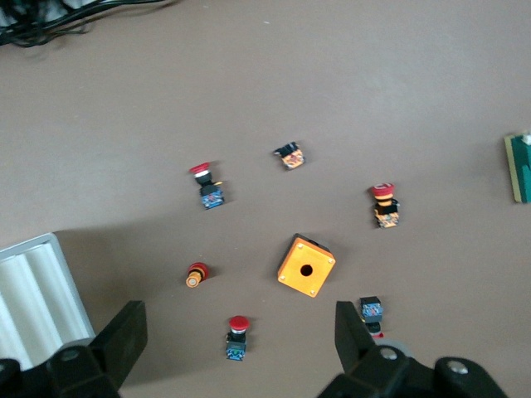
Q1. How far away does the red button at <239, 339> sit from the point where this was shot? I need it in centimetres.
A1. Around 61.9 cm.

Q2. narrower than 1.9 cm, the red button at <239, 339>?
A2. No.

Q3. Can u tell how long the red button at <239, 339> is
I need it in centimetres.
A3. Around 8.5 cm.

